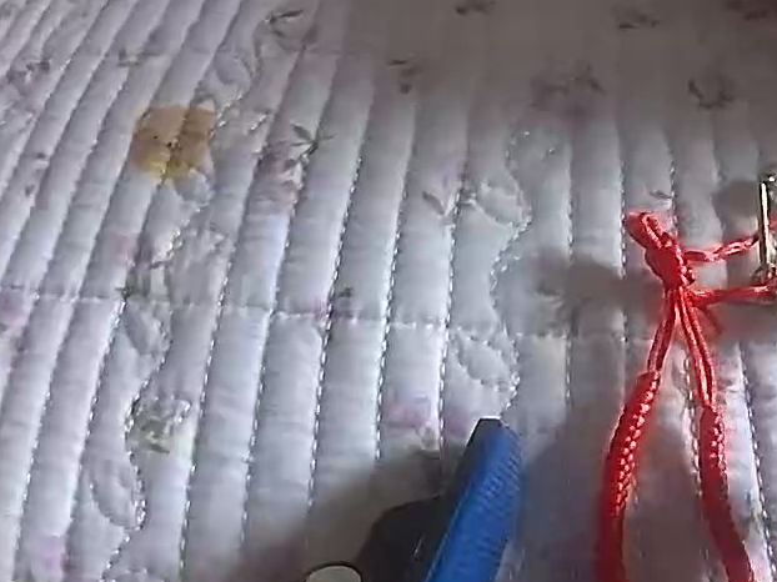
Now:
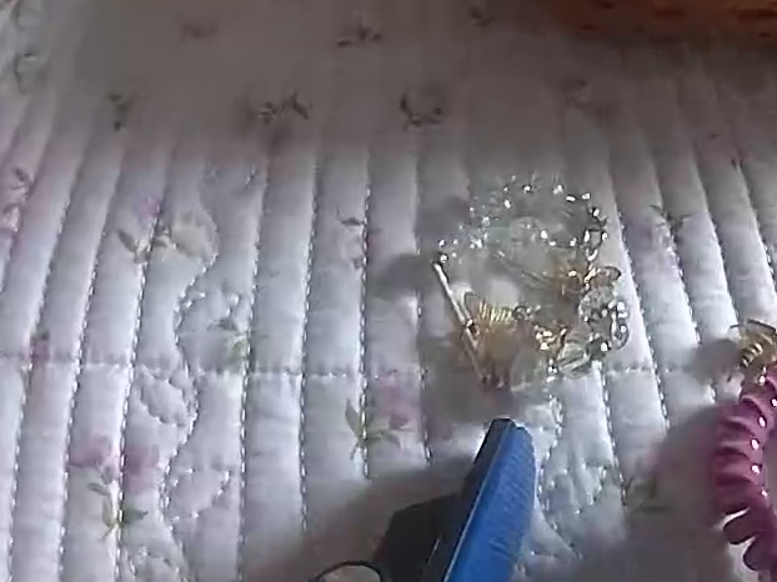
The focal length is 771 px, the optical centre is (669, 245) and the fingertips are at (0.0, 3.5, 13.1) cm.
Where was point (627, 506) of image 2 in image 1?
out of view
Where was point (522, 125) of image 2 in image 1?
out of view
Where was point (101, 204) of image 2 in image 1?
[398, 165]
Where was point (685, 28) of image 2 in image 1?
out of view
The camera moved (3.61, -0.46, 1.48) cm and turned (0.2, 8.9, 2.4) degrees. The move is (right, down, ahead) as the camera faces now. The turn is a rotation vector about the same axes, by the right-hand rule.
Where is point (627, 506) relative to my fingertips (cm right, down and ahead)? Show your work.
In image 1: out of view, so can't triangulate
Estimated depth ≈ 12.9 cm
Right of the camera ≈ -0.7 cm
Down from the camera ≈ 4.6 cm
Offset = (right, down, depth) - fingertips = (-0.7, 4.6, 12.9) - (0.0, 3.5, 13.1) = (-0.7, 1.1, -0.2) cm
Between the fingers? maybe
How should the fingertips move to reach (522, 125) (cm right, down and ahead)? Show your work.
In image 1: out of view, so can't triangulate
Estimated depth ≈ 17.5 cm
Right of the camera = (x - centre x) × depth / focal length = (522 - 669) × 17.5 / 771 = -3.3 cm
Down from the camera = (y - centre y) × depth / focal length = (125 - 245) × 17.5 / 771 = -2.7 cm
Offset = (right, down, depth) - fingertips = (-3.3, -2.7, 17.5) - (0.0, 3.5, 13.1) = (-3.3, -6.2, 4.4) cm
Between the fingers? no
